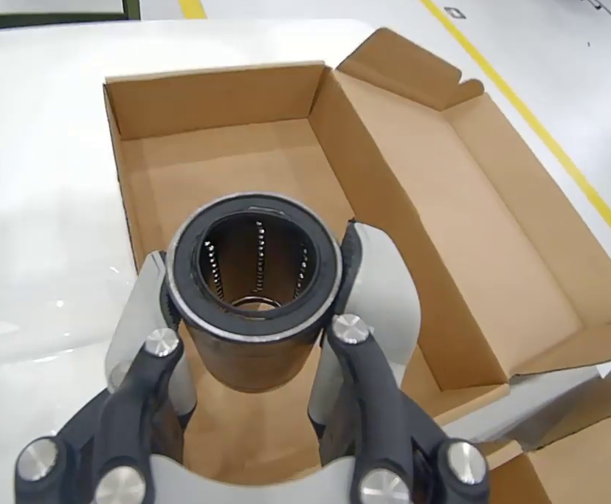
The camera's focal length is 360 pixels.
(1) More than 200mm between the camera and the point at <540, 251>?
Solution: yes
(2) Is the point at <348, 0> nearer the camera than the point at <4, 276> is?
Solution: no
(3) Which is the far one, the point at <312, 145> or the point at <147, 423>?
Solution: The point at <312, 145> is further.
(4) How far back from the lens is the point at <601, 212>?
Solution: Approximately 1463mm.
(5) I'd like the distance from the camera to the point at <103, 52>.
Solution: Roughly 374mm.
(6) Length of the straight line joining the point at <103, 52> and the point at <147, 423>?
Solution: ~451mm
(7) Report the point-to-point distance between the point at <601, 212> and the point at <312, 145>.
Solution: 1604mm
(8) How far apart are the point at <4, 276> and the point at <348, 0> in real space, point to point?
Solution: Somewhere around 2071mm.
